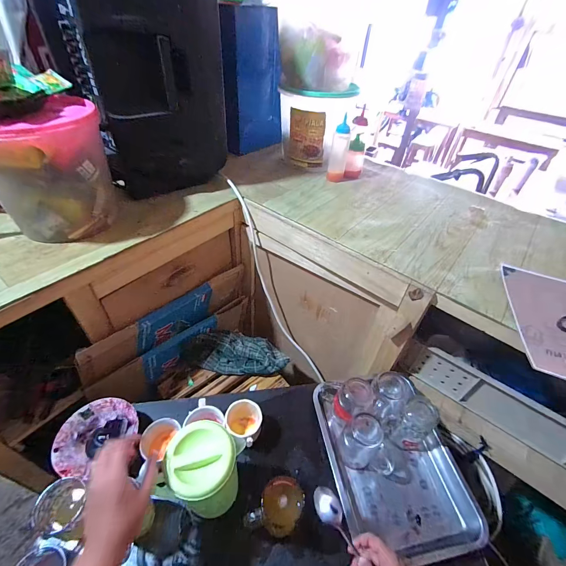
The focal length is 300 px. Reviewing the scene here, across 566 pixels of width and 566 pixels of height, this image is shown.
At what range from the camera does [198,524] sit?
55.8 centimetres

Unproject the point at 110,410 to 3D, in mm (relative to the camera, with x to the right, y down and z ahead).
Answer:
(-390, 286, 669)

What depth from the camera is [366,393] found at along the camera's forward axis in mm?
651

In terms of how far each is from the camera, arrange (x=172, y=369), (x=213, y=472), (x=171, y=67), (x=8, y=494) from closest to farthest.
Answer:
(x=213, y=472), (x=171, y=67), (x=172, y=369), (x=8, y=494)

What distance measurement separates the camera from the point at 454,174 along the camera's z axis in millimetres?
1081

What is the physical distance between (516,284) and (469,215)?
30.4 centimetres

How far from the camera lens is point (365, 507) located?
0.594 metres

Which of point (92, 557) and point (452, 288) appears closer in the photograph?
point (92, 557)

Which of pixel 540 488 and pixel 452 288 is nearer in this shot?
pixel 452 288

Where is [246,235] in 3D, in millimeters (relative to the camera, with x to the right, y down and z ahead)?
(-120, -155, 967)

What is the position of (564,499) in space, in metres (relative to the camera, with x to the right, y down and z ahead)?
(0.644, 0.494, 0.679)

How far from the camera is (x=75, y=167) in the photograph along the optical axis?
1.963 feet

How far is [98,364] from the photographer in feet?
2.336

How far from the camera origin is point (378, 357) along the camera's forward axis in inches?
31.97

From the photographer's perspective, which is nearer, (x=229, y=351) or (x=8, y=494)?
(x=229, y=351)

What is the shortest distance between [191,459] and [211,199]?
0.644 metres

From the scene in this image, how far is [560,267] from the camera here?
0.698 metres

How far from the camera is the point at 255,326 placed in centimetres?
124.3

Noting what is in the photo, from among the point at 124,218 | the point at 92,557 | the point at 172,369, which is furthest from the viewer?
the point at 172,369

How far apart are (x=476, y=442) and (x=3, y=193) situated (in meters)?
1.196

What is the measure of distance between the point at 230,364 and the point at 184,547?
1.442 ft

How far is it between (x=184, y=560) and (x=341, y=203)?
0.876 meters

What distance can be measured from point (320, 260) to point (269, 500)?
52.8 cm
